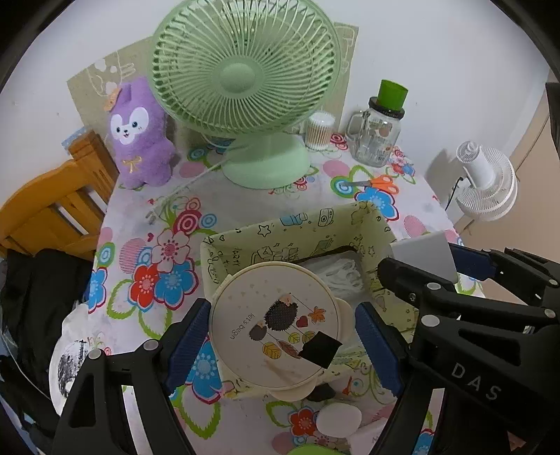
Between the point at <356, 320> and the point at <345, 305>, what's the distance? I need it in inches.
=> My estimate is 0.4 in.
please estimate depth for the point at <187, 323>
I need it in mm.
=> That's 86 mm.
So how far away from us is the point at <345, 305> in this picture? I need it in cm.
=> 11.5 cm from the camera.
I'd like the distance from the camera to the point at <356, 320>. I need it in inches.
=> It's 4.4 in away.
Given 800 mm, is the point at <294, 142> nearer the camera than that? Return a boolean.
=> True
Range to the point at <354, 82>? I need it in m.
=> Roughly 0.362 m.
